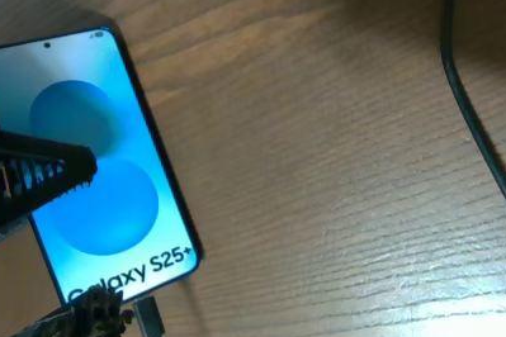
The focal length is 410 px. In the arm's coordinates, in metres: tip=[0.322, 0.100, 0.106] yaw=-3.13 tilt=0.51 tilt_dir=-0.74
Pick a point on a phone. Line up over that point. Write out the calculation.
Phone: at (58, 81)
Going straight down, the gripper lands at: (397, 213)
Offset right in the picture ≈ -0.184 m
Offset up in the picture ≈ 0.066 m
Picture right, in the arm's axes = (cos(yaw), sin(yaw)) = (cos(-3.13), sin(-3.13)) = (-1.000, -0.012)
Picture up, in the arm's axes = (-sin(yaw), cos(yaw)) = (0.012, -1.000)
Move = offset right * picture right + offset up * picture up = -0.184 * (-1.000, -0.012) + 0.066 * (0.012, -1.000) = (0.185, -0.064) m
New position = tip + move = (0.322, 0.100) + (0.185, -0.064) = (0.507, 0.036) m
Length of the move = sqrt(0.185^2 + (-0.064)^2) = 0.196 m
Lined up before the move (within 0.02 m)? 0.196 >= 0.02, so no
